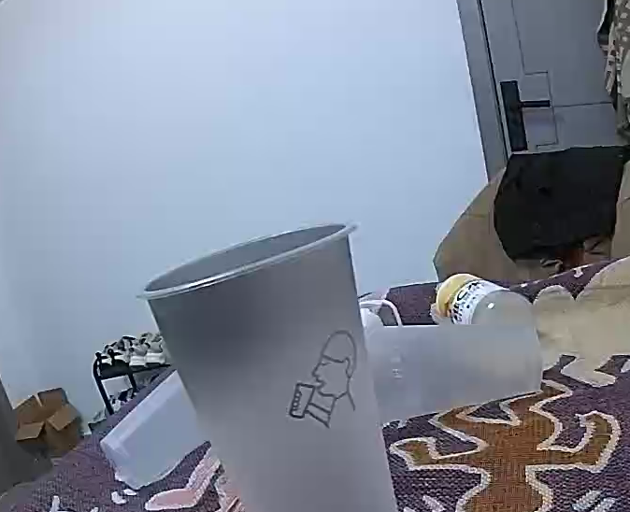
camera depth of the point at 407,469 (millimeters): 370
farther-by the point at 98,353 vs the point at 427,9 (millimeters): 521
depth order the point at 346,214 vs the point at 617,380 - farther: point at 346,214
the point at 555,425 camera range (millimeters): 369
